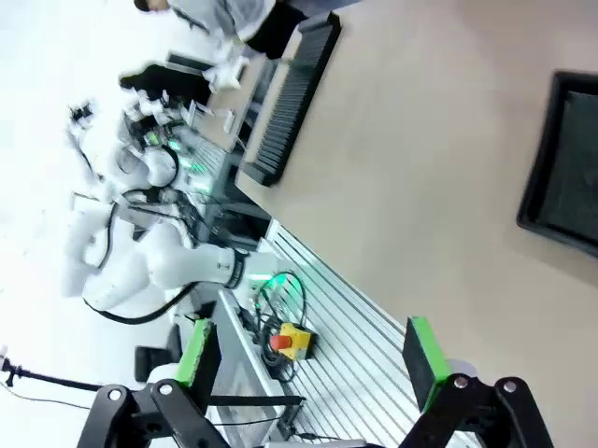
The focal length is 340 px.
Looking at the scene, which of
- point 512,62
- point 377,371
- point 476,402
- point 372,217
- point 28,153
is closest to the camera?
point 476,402

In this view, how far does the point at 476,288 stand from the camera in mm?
352

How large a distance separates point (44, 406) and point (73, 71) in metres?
4.30

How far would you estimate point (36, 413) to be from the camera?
6.341ft

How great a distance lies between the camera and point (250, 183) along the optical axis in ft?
3.35

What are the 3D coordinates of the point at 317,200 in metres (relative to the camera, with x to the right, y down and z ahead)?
(0.034, -0.066, 0.685)

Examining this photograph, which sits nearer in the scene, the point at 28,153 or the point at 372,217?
the point at 372,217

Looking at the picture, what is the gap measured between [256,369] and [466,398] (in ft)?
3.08

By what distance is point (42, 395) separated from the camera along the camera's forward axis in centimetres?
205.8

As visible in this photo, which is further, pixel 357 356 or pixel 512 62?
pixel 357 356

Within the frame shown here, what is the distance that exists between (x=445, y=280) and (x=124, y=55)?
5.19 metres

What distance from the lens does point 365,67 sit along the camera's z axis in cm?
63.0

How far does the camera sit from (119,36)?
3783 mm

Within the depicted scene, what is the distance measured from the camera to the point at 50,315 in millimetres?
2906

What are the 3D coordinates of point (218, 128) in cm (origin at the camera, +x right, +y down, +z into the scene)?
(-56.8, -71.9, 220.6)

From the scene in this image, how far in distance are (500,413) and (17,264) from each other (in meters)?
4.83

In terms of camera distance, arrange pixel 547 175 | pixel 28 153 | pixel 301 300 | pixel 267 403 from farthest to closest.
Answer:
pixel 28 153 → pixel 301 300 → pixel 267 403 → pixel 547 175

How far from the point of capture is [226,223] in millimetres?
2322

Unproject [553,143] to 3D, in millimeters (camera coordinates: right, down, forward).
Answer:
(269, -95, 277)

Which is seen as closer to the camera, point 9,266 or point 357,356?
point 357,356

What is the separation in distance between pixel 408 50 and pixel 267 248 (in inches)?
30.43

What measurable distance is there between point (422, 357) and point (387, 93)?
0.55 meters

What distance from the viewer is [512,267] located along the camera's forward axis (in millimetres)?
317
